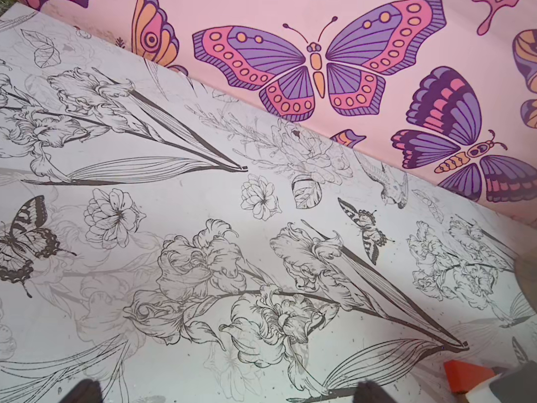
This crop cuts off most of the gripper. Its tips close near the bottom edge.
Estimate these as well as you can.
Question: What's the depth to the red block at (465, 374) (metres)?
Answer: 0.368 m

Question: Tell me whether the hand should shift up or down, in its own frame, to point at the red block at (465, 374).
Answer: Down

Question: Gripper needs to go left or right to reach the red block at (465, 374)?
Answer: Right

